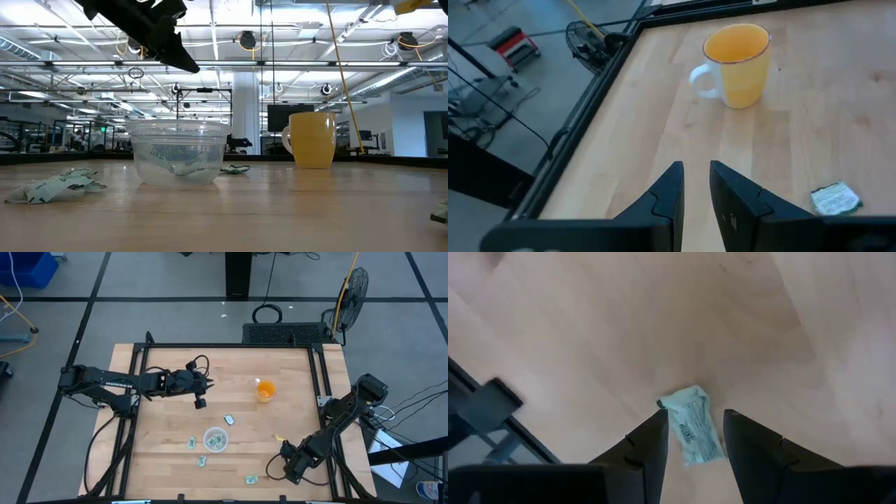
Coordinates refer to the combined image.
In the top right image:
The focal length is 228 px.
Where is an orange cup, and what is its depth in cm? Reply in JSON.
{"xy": [736, 65], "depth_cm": 27.6}
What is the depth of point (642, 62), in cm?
51.6
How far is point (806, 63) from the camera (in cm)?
37.5
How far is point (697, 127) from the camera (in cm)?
36.0
